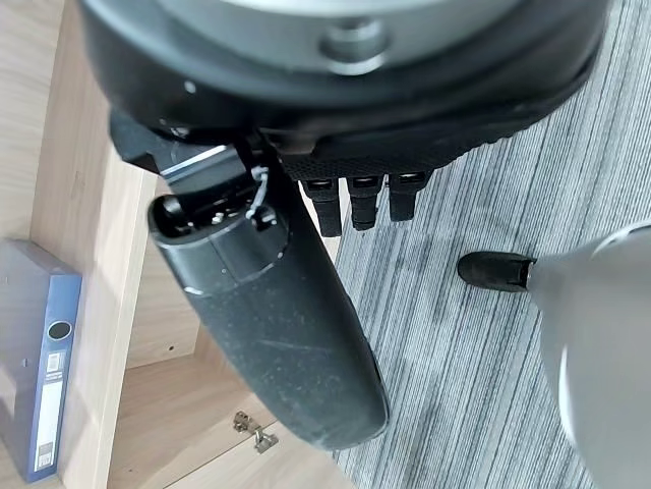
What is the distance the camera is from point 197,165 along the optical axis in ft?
0.195

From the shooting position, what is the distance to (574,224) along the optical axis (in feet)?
1.654

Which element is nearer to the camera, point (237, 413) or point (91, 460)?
point (91, 460)

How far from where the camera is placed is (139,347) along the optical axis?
673mm

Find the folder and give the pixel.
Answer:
(41, 357)

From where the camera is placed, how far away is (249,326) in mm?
63

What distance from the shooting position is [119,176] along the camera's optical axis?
14.17 inches

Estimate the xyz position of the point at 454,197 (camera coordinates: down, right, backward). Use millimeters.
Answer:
(-112, 251, -594)

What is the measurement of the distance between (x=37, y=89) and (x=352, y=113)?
66.2 centimetres

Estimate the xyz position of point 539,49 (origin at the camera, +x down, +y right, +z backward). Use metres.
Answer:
(-0.030, 0.031, -0.044)

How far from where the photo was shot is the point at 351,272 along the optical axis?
2.311 feet

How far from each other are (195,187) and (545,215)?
613 mm

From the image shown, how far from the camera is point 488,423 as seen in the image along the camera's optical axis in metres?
0.565

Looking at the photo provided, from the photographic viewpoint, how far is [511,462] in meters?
0.546

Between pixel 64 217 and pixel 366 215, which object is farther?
pixel 64 217

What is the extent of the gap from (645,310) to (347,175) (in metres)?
0.091

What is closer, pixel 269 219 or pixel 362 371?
pixel 269 219

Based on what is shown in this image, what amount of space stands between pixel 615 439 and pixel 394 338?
57.8 centimetres
